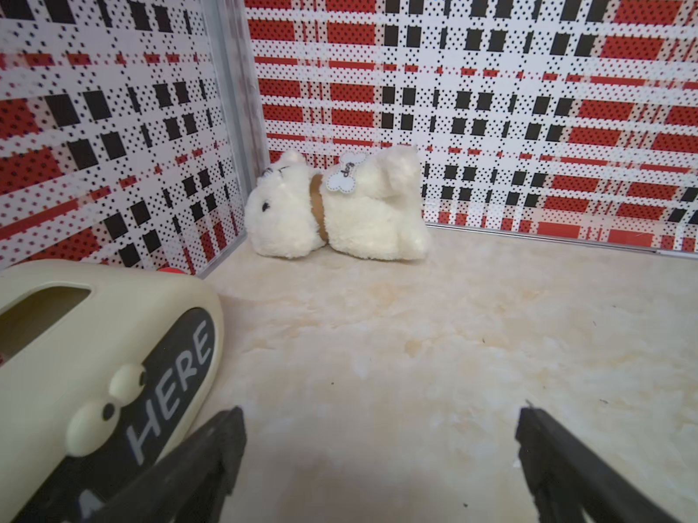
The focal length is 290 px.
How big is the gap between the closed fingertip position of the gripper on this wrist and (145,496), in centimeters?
6.0

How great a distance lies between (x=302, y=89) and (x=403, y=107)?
0.520 ft

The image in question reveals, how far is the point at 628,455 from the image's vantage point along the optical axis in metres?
0.189

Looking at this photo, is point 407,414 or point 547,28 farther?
point 547,28

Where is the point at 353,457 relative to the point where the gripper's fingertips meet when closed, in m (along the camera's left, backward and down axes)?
(0.006, -0.105, 0.075)

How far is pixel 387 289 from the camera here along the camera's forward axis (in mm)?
339

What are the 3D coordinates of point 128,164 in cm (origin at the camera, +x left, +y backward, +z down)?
(22.8, -33.2, -9.5)

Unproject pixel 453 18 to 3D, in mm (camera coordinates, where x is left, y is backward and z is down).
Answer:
(-139, -369, -298)

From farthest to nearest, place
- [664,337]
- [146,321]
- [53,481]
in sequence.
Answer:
[664,337] → [146,321] → [53,481]

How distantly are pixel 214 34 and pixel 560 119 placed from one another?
0.495 m

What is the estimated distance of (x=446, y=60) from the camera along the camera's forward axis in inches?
15.57

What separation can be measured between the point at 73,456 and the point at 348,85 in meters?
0.461

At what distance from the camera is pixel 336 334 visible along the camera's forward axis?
0.945 ft

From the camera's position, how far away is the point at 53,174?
0.271 metres

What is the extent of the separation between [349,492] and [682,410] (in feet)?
0.882

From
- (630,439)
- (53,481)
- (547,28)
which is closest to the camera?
(53,481)

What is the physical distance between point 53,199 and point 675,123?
2.364 feet

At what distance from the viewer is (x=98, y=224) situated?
313mm

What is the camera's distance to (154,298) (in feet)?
0.601

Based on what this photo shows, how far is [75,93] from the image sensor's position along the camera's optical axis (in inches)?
10.92

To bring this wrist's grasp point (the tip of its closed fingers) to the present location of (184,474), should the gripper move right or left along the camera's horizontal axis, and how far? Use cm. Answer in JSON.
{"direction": "left", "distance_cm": 4.9}

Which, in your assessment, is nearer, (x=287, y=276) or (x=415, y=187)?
(x=415, y=187)

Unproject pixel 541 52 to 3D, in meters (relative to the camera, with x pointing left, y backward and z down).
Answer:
(-0.256, -0.364, -0.261)

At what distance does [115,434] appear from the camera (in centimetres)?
15.5

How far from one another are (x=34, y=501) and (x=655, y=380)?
400 mm

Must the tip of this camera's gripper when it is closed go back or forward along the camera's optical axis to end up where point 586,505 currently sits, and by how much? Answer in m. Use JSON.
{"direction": "back", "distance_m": 0.034}

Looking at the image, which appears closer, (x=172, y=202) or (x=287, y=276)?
(x=287, y=276)
